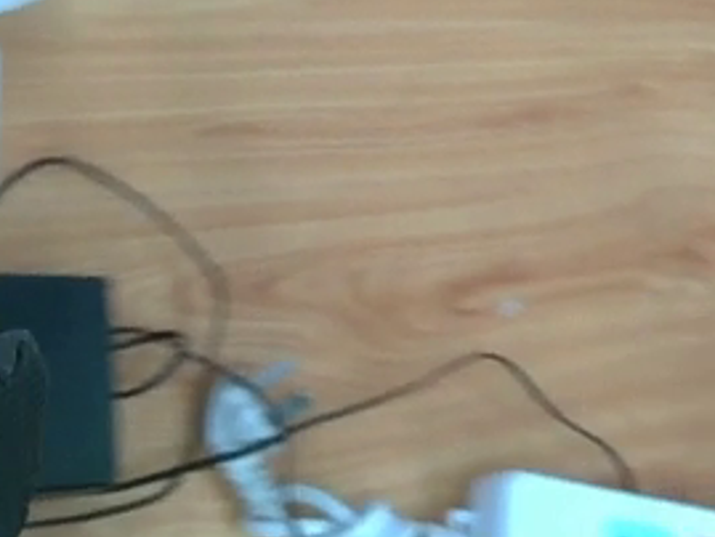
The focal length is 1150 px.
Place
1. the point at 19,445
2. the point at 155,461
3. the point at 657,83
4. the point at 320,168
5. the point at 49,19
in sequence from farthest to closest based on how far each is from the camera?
the point at 657,83
the point at 320,168
the point at 49,19
the point at 155,461
the point at 19,445

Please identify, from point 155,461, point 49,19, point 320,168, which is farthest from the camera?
point 320,168

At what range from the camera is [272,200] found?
47.0 centimetres

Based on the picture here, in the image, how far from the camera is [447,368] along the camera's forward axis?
1.580 feet

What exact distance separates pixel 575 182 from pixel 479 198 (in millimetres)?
55

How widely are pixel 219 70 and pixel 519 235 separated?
0.499 ft

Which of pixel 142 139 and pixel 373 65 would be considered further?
pixel 373 65

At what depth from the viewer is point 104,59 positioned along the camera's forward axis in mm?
459

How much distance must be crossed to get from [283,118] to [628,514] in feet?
0.696

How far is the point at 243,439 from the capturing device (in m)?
0.421

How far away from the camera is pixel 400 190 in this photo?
0.497 metres

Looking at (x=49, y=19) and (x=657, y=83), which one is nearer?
(x=49, y=19)

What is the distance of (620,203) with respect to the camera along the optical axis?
1.790 feet

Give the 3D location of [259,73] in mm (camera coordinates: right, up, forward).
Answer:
(-41, 83, 486)

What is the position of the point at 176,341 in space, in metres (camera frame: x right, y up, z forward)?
(-0.068, -0.027, 0.436)

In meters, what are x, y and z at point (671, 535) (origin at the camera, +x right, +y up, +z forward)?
(0.123, -0.105, 0.454)

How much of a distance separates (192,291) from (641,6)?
29.6 cm

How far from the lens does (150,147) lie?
0.456 m

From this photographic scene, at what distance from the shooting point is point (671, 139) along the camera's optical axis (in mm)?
572

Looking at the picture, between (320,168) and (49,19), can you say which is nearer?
(49,19)

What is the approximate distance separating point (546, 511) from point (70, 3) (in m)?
0.273

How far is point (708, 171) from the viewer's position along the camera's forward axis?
576 millimetres

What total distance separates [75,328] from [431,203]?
0.583ft
